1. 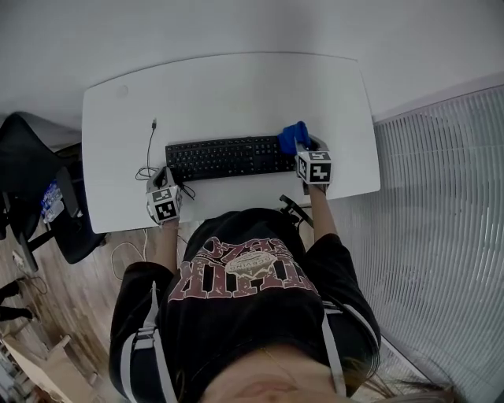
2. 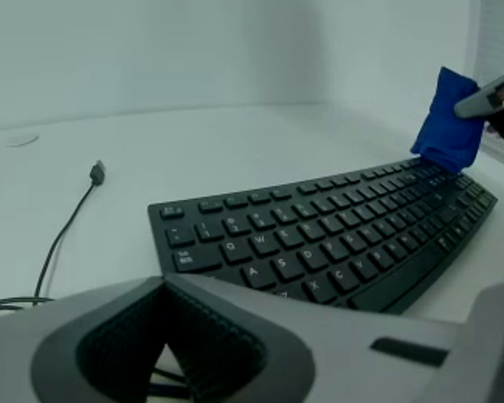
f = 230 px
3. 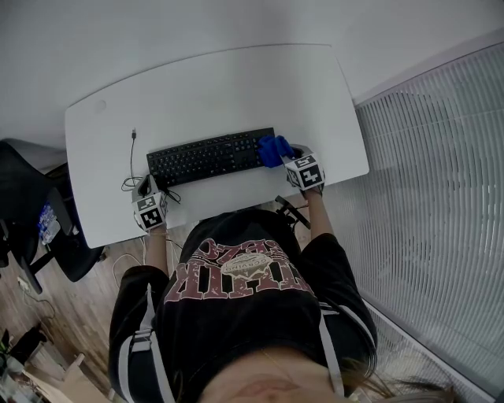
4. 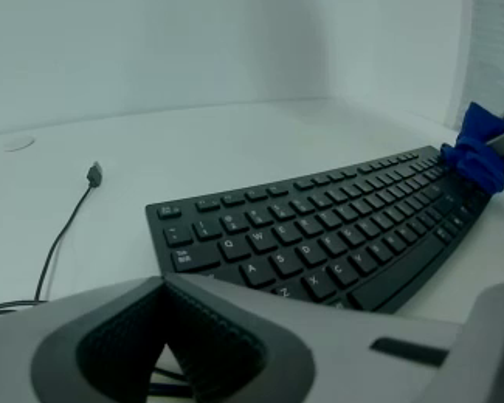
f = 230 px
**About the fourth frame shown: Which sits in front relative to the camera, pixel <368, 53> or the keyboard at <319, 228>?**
The keyboard at <319, 228> is closer.

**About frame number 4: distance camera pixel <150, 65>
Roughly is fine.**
The depth is 320 mm.

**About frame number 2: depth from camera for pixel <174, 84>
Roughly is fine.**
Looks like 358 mm.

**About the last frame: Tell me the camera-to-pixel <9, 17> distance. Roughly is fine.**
145 mm from the camera.

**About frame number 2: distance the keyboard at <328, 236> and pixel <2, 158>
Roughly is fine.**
It's about 358 mm.

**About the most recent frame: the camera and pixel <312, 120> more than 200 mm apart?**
Yes

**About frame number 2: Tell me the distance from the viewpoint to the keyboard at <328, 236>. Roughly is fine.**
The camera is 173 mm from the keyboard at <328, 236>.

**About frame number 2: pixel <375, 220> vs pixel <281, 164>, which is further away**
It would be pixel <281, 164>.

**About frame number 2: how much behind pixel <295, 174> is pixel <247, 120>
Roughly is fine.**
108 mm more distance.

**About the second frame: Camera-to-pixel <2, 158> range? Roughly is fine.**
Roughly 175 mm from the viewpoint.

